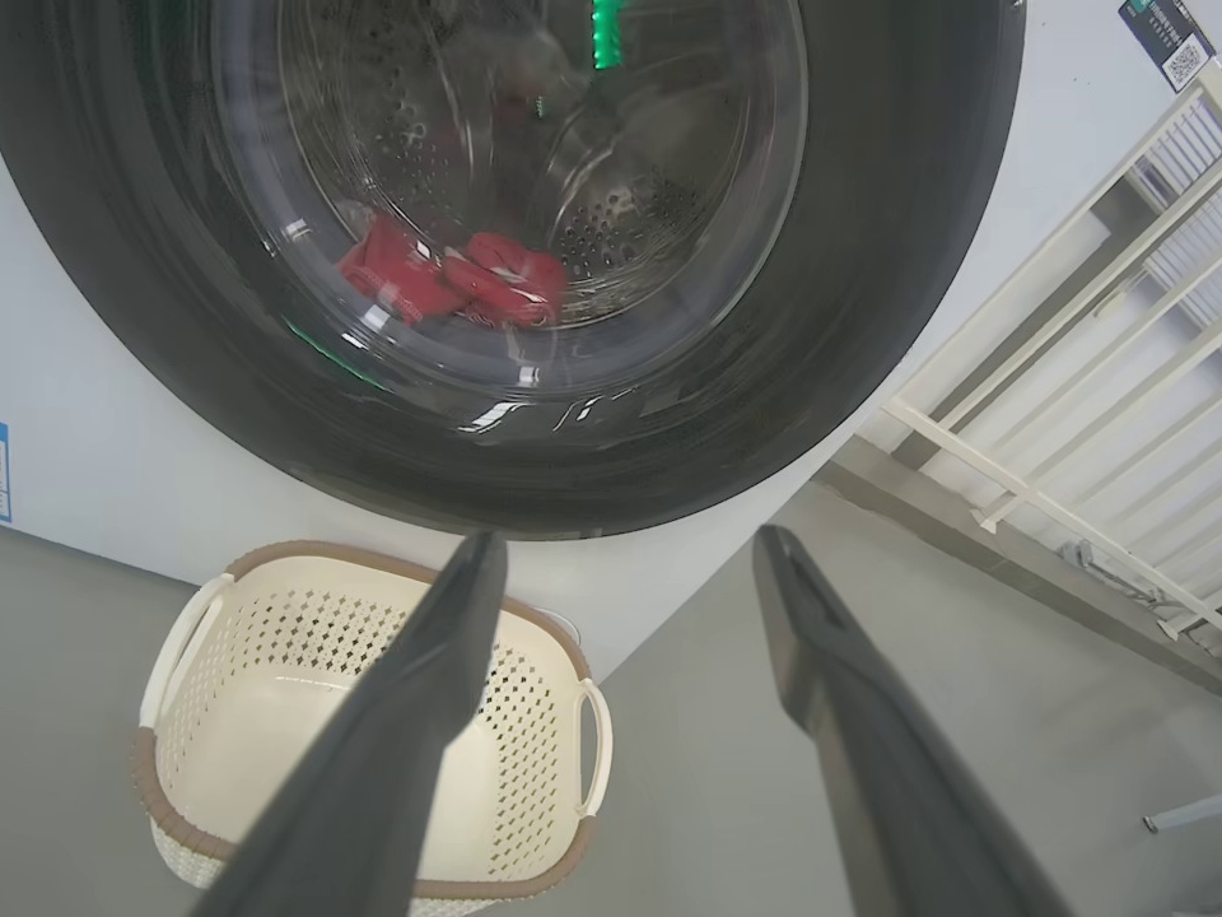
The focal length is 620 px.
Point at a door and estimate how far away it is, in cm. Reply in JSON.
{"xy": [868, 317], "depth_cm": 34.8}
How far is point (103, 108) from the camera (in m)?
0.273
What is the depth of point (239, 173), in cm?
33.3
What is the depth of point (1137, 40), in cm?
30.7
